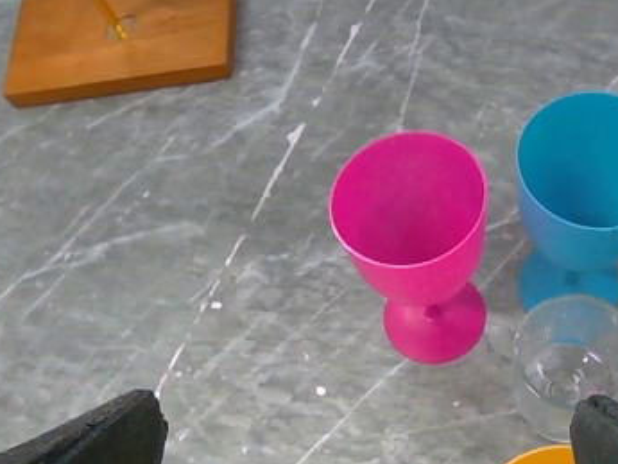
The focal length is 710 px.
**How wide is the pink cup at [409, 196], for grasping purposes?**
0.074 m

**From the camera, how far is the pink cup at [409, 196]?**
0.416 m

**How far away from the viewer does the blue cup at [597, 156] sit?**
0.414 m

